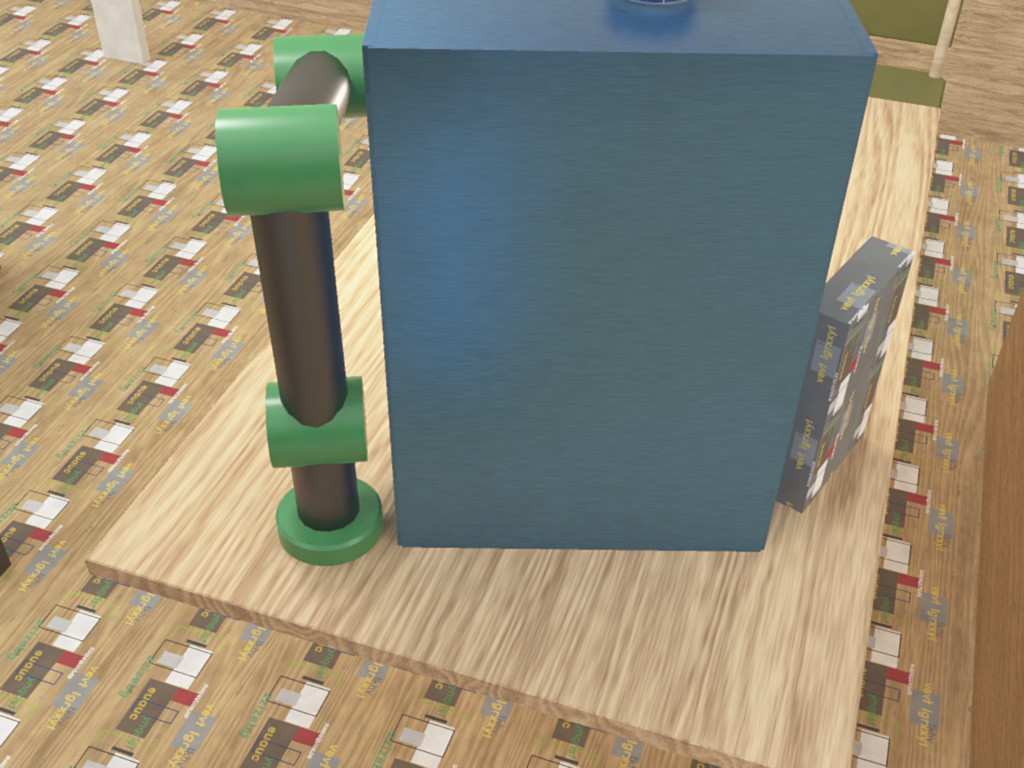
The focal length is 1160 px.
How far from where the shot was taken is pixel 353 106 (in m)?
1.368

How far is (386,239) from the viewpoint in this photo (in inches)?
44.36

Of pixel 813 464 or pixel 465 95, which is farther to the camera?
pixel 813 464

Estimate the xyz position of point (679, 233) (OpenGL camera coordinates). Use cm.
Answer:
(16.2, 14.6, -112.1)

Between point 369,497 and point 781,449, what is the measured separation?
1.638ft

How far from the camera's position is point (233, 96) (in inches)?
148.76

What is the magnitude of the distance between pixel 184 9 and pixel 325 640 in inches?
140.98

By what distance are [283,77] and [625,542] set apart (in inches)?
26.83

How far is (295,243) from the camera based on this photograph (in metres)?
1.096

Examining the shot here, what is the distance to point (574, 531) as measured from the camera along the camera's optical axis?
139.3 cm

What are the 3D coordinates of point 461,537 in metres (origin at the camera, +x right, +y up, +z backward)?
(-0.061, -0.186, -1.400)

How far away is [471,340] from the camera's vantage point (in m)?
1.206

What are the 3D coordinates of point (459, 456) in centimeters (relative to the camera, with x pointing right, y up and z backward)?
(-6.0, -8.2, -131.4)

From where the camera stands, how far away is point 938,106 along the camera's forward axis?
9.141ft

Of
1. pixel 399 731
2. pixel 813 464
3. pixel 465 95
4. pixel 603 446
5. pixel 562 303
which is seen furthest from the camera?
pixel 399 731

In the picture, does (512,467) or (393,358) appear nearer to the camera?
(393,358)

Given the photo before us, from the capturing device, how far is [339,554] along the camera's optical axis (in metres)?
1.373

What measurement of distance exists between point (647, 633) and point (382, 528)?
1.143 ft

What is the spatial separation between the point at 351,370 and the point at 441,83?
0.714m

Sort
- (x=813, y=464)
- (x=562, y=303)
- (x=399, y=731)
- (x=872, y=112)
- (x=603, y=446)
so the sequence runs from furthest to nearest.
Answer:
(x=872, y=112), (x=399, y=731), (x=813, y=464), (x=603, y=446), (x=562, y=303)

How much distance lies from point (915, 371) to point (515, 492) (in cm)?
169.1

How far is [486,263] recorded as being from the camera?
1144 mm

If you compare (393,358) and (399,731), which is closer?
(393,358)
